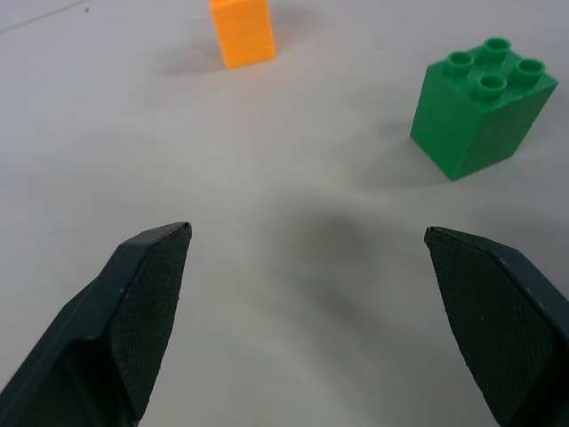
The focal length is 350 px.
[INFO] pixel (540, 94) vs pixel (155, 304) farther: Pixel (540, 94).
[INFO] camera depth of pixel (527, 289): 0.065 metres.
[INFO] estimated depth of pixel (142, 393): 0.067 metres.
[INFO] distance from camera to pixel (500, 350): 0.069 metres.
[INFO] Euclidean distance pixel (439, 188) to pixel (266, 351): 0.091 metres.
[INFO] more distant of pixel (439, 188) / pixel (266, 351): Pixel (439, 188).
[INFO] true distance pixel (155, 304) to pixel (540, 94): 0.141 metres.
